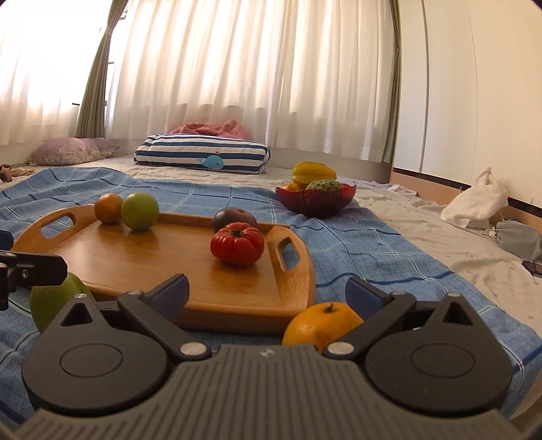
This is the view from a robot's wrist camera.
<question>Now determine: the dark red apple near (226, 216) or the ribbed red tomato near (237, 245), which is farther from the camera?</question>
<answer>The dark red apple is more distant.</answer>
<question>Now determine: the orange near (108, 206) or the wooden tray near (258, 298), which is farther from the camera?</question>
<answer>The orange is more distant.</answer>
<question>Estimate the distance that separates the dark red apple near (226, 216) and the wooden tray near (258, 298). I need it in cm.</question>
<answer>Approximately 14.9 centimetres.</answer>
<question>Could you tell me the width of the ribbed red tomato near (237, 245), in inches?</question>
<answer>Maybe 2.4 inches.</answer>
